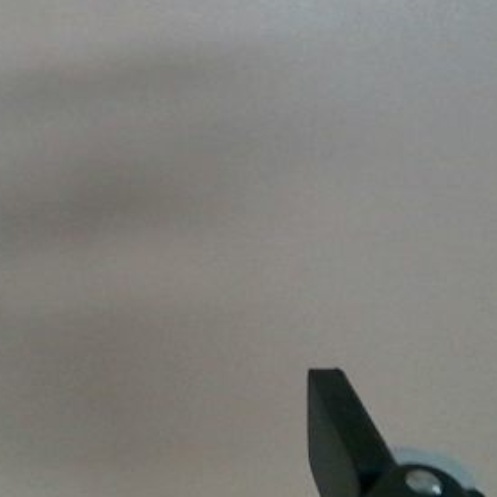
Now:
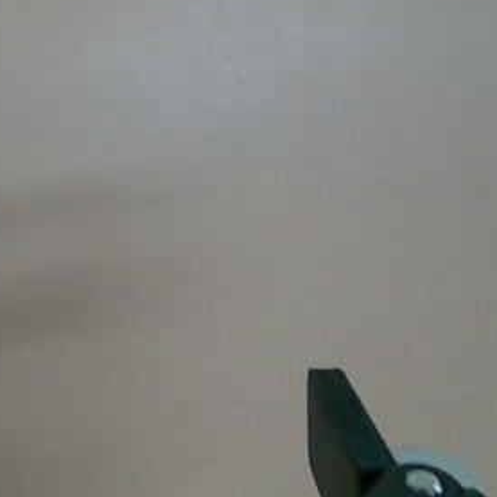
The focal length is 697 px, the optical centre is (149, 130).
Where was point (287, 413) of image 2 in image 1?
[495, 436]
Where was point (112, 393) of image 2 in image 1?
[283, 402]
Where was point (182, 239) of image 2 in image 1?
[372, 233]
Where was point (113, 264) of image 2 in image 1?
[288, 260]
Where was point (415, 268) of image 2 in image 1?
out of view
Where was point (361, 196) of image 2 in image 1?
out of view
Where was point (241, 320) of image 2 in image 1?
[442, 328]
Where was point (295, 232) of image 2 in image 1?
out of view
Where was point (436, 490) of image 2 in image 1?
on the gripper
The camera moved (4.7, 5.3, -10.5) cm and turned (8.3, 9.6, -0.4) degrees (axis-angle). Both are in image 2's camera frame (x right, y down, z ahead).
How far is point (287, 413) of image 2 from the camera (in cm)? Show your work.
In image 1: (495, 436)
Lens distortion: small
Without the rotation = (495, 436) rotated by (-8.3, -9.6, 0.4) degrees = (377, 541)
Parallax in y = 541 - 413 = 128 px
Pixels from centre = 541 - 130 = 411 px
Depth = (focal length * move down - pixels from centre * move ahead) / parallax = (697 * 5.3 - 411 * (-10.5)) / 128 = (3694.1 - (-4315.5)) / 128 = 8009.6 / 128 = 62.6 cm
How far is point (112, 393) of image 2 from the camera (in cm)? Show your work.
In image 1: (283, 402)
Lens distortion: small
Without the rotation = (283, 402) rotated by (-8.3, -9.6, 0.4) degrees = (167, 521)
Parallax in y = 521 - 393 = 128 px
Pixels from centre = 521 - 130 = 391 px
Depth = (focal length * move down - pixels from centre * move ahead) / parallax = (697 * 5.3 - 391 * (-10.5)) / 128 = (3694.1 - (-4105.5)) / 128 = 7799.6 / 128 = 60.9 cm
